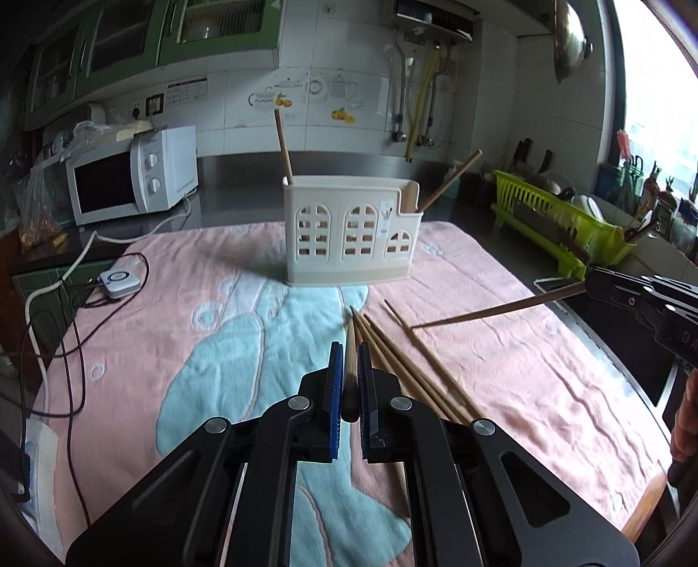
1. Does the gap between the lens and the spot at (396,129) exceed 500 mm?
yes
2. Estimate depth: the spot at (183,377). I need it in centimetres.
Close to 22.2 cm.
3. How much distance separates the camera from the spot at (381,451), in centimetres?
6.5 cm from the camera.
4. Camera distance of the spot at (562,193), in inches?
Roughly 19.8 in from the viewpoint.
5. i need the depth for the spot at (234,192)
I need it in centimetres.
I'd estimate 83.7 cm.
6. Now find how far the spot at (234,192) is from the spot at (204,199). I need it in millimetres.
I'd say 118 mm.
